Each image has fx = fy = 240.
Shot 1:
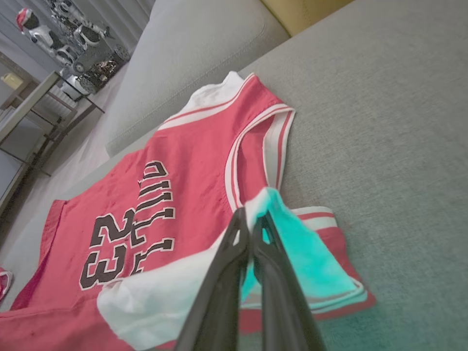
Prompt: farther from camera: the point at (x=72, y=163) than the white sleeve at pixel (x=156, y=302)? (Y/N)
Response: Y

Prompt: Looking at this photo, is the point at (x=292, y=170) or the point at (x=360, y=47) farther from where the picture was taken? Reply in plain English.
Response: It would be the point at (x=360, y=47).

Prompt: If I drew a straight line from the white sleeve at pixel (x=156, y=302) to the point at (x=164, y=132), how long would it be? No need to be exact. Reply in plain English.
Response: Best guess: 235 millimeters.

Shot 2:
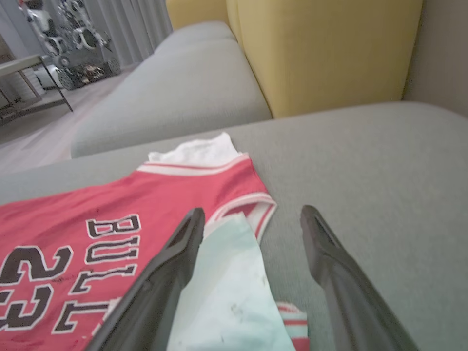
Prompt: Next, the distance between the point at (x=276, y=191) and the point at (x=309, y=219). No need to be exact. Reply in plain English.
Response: roughly 178 millimeters

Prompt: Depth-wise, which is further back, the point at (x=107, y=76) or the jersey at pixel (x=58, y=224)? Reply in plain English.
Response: The point at (x=107, y=76), I'd say.

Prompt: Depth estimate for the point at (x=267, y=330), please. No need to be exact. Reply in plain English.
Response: 151 millimeters.

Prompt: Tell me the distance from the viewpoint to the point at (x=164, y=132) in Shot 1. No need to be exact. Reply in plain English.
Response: 317 millimeters.

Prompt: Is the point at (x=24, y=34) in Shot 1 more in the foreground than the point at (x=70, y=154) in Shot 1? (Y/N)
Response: N

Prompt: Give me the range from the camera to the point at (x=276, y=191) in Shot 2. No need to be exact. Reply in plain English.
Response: Roughly 272 millimeters.

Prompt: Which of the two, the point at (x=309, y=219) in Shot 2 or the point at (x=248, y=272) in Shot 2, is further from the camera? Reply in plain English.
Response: The point at (x=248, y=272) in Shot 2 lies farther out.

